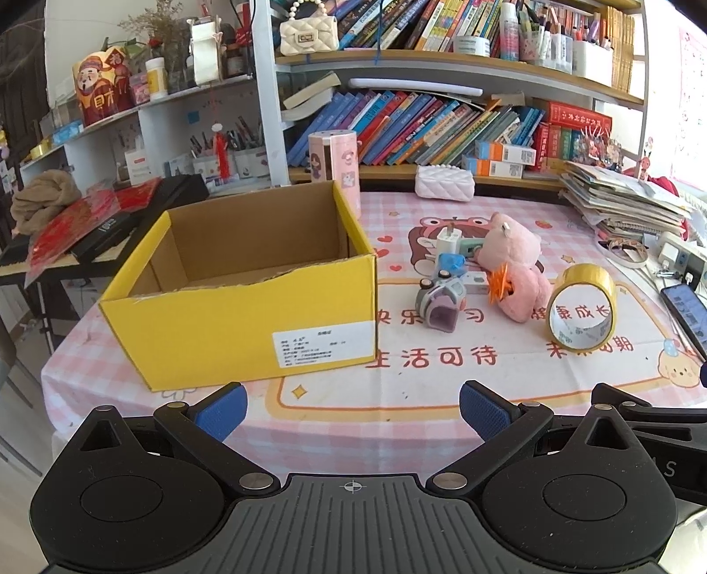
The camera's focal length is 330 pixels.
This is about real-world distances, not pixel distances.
est. distance point <414, 315> to point <609, 350>:
10 inches
range point <429, 325> to point <493, 426>:
10 inches
point <493, 426> camera depth:
4 inches
point <158, 275> depth estimate:
14 inches
distance camera to point <609, 350>:
12 inches
camera range to point <414, 315>:
15 inches
distance from camera to point <429, 325>:
14 inches
point <119, 136> camera depth:
37 inches
